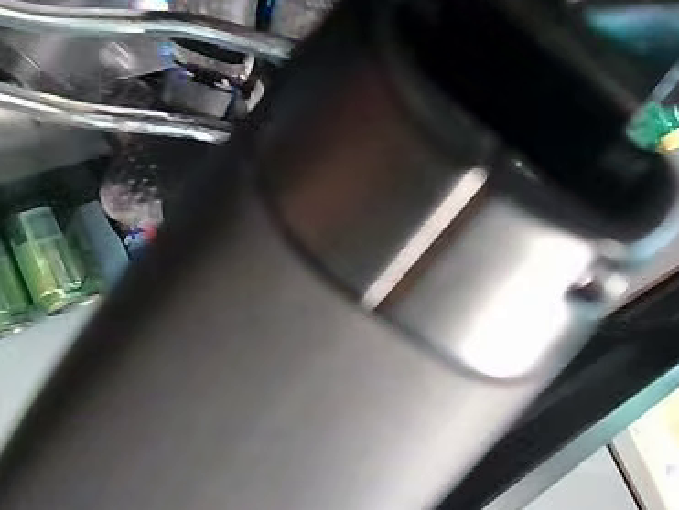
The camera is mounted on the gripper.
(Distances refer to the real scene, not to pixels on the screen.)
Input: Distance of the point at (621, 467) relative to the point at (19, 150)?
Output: 29.0 inches.
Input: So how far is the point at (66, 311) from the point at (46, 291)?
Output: 1.6 inches.
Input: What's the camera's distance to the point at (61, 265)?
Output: 22.7 inches.
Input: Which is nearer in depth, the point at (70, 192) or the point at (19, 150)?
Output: The point at (19, 150).
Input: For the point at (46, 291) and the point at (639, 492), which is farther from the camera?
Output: The point at (639, 492).
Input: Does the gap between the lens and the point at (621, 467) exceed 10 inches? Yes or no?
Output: Yes.
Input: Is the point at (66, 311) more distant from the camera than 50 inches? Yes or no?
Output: No.
